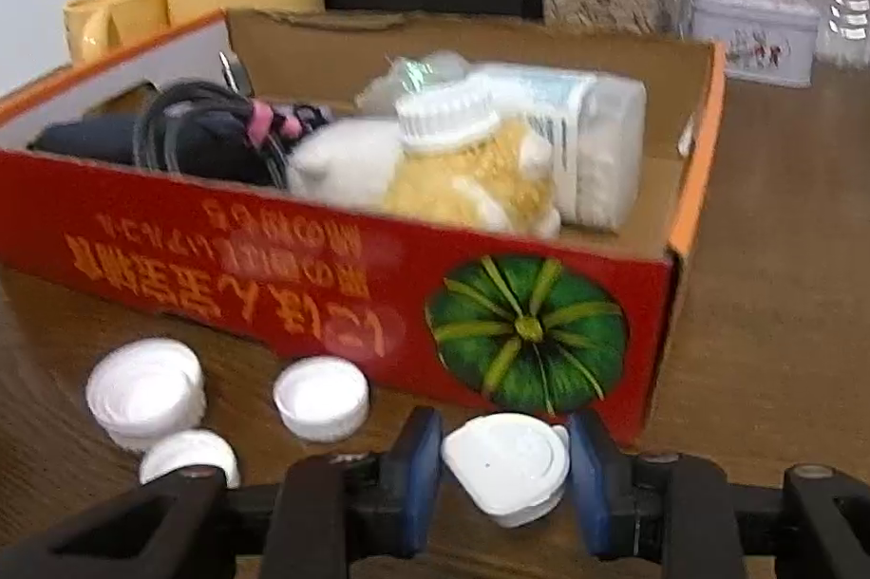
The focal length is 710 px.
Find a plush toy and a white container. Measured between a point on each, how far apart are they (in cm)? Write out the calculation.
Plush toy: pixel (468, 169), depth ~ 25.2 cm
White container: pixel (765, 32), depth ~ 51.2 cm
Offset in the image plane ~ 26.2 cm
Depth offset = 51.2 - 25.2 = 26.0 cm
Total distance = sqrt(offset in the image plane**2 + depth offset**2) = sqrt(26.2**2 + 26.0**2) = 36.9 cm
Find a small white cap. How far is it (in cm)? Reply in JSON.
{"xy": [321, 396], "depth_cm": 21.6}
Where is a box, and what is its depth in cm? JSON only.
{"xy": [274, 268], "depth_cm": 21.6}
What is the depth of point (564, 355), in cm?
19.7
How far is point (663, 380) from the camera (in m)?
0.239
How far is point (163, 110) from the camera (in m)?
0.270
